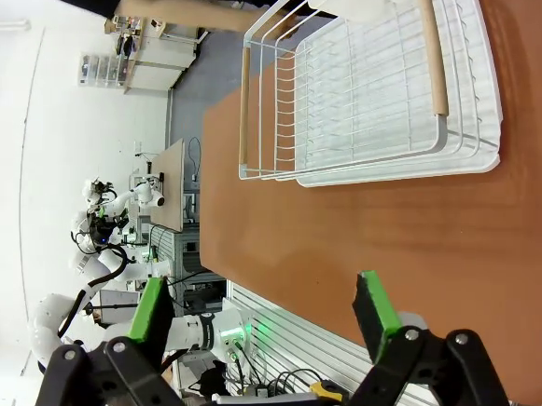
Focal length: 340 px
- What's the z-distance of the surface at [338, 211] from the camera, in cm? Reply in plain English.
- The camera is separated from the surface at [338, 211] by 60.1 cm.
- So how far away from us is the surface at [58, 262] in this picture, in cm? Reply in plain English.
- The distance between the lens and the surface at [58, 262] is 458.4 cm.
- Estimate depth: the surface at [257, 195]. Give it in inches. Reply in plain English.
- The camera is separated from the surface at [257, 195] by 34.5 in.
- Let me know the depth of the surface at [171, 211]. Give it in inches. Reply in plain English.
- Measured from the camera, the surface at [171, 211] is 89.2 in away.
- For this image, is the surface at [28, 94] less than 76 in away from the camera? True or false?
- false
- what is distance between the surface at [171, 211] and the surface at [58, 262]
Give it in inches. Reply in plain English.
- The surface at [171, 211] and the surface at [58, 262] are 144.2 in apart.
